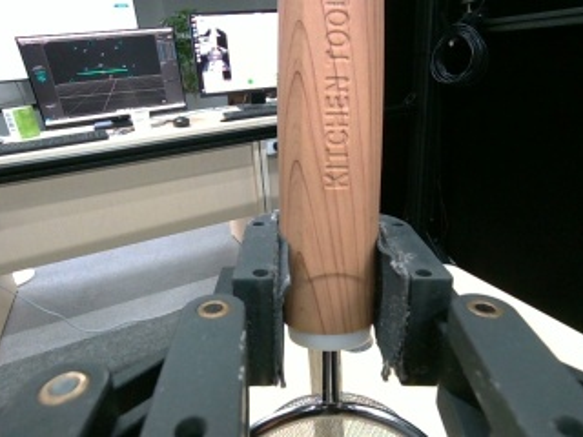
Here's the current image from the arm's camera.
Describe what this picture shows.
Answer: A robotic gripper holds a kitchen utensil upright by its handle, with a desk and computer screens in the background.
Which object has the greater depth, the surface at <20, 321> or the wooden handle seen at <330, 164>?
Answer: The surface at <20, 321>
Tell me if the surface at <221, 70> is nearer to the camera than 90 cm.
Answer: No
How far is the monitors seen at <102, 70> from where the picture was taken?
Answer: ~169 cm
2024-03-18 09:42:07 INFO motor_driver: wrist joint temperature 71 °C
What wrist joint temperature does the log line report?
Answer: 71 °C
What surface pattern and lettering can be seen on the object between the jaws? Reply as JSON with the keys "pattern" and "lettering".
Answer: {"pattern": "wood grain", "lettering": "KITCHEN TOOL"}
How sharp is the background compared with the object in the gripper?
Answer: Slightly softer
